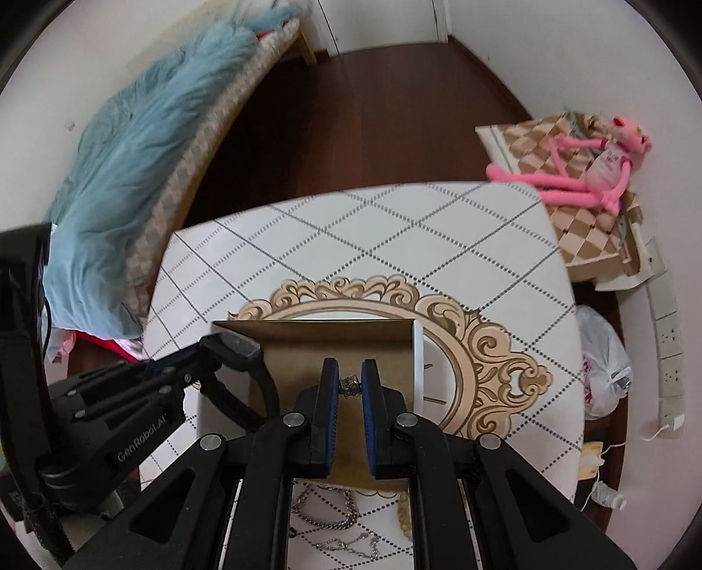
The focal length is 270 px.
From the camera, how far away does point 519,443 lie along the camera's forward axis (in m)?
0.184

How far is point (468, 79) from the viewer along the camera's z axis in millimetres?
1027

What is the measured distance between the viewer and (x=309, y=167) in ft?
3.286

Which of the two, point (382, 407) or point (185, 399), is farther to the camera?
point (185, 399)

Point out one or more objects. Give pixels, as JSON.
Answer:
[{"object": "chain", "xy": [349, 386]}]

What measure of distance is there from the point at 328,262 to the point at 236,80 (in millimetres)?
911

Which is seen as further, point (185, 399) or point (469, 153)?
point (469, 153)

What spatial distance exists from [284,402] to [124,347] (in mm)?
450

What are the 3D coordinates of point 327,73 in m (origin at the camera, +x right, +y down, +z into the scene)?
(-0.148, -1.518, 1.350)

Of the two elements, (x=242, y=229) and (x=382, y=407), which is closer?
(x=382, y=407)

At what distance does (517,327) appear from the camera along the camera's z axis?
21.9 cm

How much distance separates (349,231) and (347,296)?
7.8cm

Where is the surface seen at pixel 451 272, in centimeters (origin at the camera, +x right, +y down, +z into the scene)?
(10.1, -2.5, 25.5)

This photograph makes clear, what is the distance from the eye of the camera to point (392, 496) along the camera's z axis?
0.197 metres

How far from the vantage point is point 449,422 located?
0.687ft

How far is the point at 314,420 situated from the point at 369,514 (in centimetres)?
20.2

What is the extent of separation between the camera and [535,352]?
0.207 m

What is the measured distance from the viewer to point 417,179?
859mm
